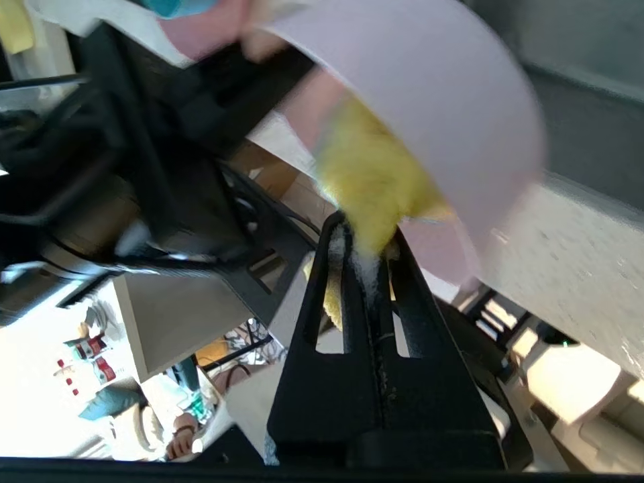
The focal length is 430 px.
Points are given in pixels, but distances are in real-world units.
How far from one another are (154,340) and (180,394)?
27.16 inches

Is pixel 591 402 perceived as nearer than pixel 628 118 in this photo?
No

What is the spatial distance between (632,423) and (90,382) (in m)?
1.775

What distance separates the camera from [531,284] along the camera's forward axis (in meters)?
0.320

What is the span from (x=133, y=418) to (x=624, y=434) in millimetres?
3079

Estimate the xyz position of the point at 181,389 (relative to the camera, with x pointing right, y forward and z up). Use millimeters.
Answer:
(-718, 2183, -751)

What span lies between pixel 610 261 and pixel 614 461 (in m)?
1.149

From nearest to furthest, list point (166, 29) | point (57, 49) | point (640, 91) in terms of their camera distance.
point (640, 91), point (166, 29), point (57, 49)

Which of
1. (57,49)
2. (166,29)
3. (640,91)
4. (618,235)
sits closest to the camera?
(618,235)

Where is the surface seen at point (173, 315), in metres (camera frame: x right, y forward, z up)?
(-0.607, 1.749, -0.300)

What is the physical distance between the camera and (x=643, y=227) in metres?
0.253

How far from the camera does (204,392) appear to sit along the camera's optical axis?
1.950m

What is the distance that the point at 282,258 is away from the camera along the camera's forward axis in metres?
0.556

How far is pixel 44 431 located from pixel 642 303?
3899 mm

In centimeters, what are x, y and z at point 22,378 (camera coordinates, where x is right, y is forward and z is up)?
(-215.1, 304.6, -97.9)

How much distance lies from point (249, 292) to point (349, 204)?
0.488 metres

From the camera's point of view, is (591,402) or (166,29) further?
(591,402)

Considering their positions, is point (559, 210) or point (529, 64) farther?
point (529, 64)

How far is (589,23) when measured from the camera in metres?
0.377

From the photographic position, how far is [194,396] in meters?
2.103

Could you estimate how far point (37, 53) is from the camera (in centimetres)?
96.5

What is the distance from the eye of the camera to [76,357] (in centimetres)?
158.0

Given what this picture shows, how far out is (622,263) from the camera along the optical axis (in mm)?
270
